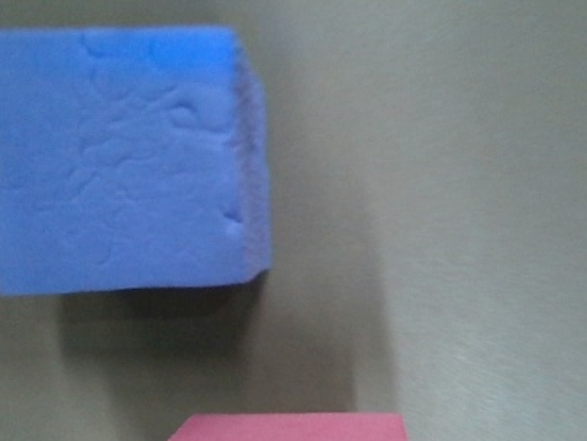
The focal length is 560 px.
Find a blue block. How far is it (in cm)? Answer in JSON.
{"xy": [128, 131], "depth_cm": 12.8}
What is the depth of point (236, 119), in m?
0.13
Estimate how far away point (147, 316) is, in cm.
19.1
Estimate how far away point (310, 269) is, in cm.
18.9
